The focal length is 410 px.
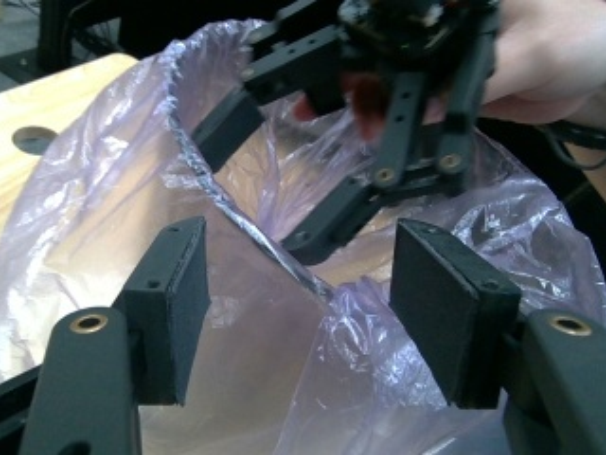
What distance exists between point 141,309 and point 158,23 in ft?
5.133

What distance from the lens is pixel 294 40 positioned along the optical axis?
0.200m

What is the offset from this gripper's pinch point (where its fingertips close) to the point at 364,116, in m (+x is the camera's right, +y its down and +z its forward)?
(0.032, -0.064, 0.098)

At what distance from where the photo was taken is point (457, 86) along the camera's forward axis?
0.513 ft

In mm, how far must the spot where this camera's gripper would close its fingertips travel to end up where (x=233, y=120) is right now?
105

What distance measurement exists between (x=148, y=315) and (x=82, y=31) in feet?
5.900

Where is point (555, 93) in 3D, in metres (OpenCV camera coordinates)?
(0.117, -0.062, 0.201)

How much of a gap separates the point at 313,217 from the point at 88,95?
48.7 cm

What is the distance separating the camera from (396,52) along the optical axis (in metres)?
0.166

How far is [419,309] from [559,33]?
0.159 meters

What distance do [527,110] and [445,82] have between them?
0.070 meters

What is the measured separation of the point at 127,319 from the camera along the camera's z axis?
68 mm

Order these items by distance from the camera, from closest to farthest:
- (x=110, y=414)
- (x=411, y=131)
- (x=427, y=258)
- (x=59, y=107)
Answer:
1. (x=110, y=414)
2. (x=427, y=258)
3. (x=411, y=131)
4. (x=59, y=107)

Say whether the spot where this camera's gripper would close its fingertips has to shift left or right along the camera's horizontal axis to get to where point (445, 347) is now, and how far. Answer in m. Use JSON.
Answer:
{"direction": "right", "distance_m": 0.029}

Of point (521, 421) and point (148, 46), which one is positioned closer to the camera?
point (521, 421)

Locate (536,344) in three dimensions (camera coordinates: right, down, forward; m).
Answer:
(0.036, 0.018, 0.067)

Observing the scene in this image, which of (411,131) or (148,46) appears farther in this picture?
(148,46)

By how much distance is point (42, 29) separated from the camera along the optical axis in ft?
4.517

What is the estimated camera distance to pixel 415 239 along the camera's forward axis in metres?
0.098

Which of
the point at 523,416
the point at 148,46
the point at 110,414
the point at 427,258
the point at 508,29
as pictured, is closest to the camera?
the point at 110,414

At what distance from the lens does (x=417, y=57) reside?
163mm

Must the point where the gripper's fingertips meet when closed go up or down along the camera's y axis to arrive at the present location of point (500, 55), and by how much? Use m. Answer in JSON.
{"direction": "up", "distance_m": 0.080}

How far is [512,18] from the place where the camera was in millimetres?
187

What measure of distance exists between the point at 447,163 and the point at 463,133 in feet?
0.042

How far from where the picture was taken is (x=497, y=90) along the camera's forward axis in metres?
0.186

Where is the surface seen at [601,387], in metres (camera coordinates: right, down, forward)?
(0.040, 0.021, 0.058)

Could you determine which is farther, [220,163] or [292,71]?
[220,163]
